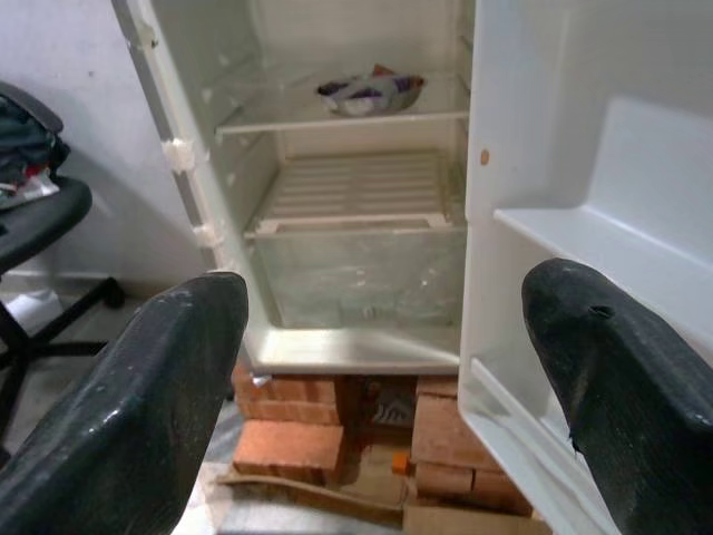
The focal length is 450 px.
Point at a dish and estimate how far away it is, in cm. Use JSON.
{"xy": [369, 90], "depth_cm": 62.7}
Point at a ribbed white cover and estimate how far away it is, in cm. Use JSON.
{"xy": [358, 191], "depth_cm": 79.7}
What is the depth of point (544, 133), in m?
0.411
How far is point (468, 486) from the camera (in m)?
0.769
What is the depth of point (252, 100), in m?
0.770
